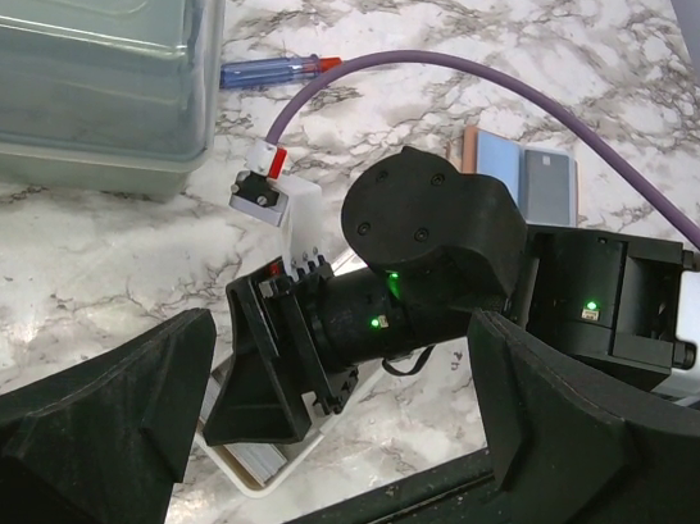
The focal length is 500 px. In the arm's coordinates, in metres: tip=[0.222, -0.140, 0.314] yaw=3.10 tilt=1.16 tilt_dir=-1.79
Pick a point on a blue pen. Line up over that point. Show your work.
Blue pen: pixel (272, 72)
Spot straight below the gripper: (252, 355)
Gap right in the picture: about 0.023 m
Gap up in the picture: about 0.271 m
Picture right, in the arm's axes = (cos(yaw), sin(yaw)) = (cos(3.10), sin(3.10)) = (-0.999, 0.042)
Picture up, in the arm's axes = (-sin(yaw), cos(yaw)) = (-0.042, -0.999)
Move = gap right * picture right + gap up * picture up = 0.023 * (-0.999, 0.042) + 0.271 * (-0.042, -0.999) = (-0.034, -0.270) m
Target = tip + move = (0.222, -0.140) + (-0.034, -0.270) = (0.188, -0.410) m
Length of the move = sqrt((-0.034)^2 + (-0.270)^2) = 0.272 m
Lined up before the move (within 0.02 m)? 0.272 >= 0.02, so no
